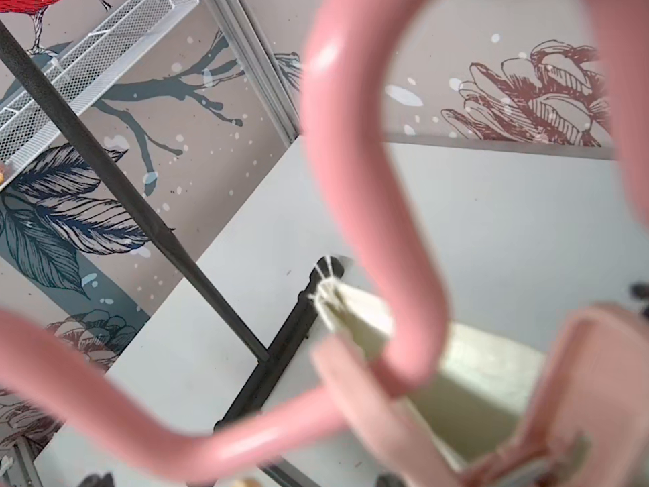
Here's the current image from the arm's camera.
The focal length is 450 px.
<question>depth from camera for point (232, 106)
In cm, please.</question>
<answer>85.3</answer>
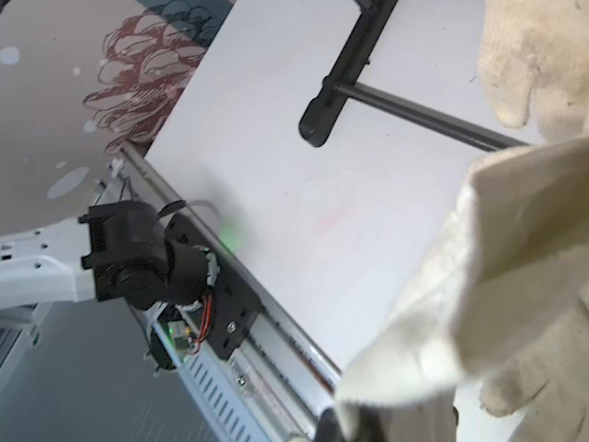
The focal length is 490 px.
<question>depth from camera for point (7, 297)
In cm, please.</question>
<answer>48.2</answer>
